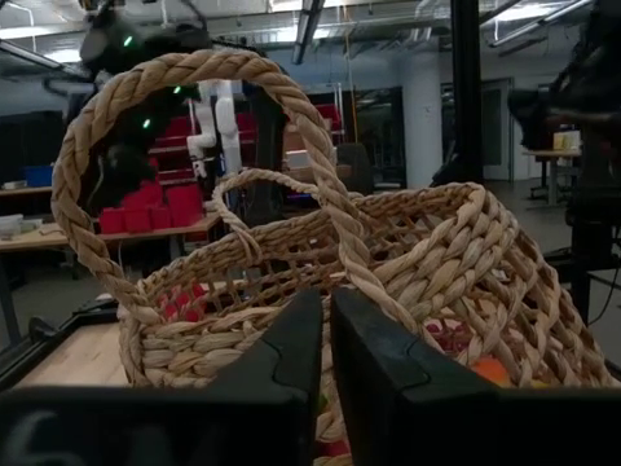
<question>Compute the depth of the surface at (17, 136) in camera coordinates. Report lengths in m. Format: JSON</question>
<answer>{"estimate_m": 4.58}</answer>
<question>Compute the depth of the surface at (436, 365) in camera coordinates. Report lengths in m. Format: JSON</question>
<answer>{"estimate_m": 0.07}</answer>
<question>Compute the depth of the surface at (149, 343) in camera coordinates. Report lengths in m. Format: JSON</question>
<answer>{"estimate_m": 0.16}</answer>
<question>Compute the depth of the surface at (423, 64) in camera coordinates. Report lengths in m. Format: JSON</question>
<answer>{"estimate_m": 5.01}</answer>
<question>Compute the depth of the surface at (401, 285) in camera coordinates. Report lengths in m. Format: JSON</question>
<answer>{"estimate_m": 0.14}</answer>
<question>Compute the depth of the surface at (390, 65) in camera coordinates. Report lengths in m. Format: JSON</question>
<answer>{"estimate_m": 5.03}</answer>
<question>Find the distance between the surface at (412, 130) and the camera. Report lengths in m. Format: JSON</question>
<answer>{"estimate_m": 5.08}</answer>
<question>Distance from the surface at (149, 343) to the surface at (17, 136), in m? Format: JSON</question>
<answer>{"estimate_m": 5.60}</answer>
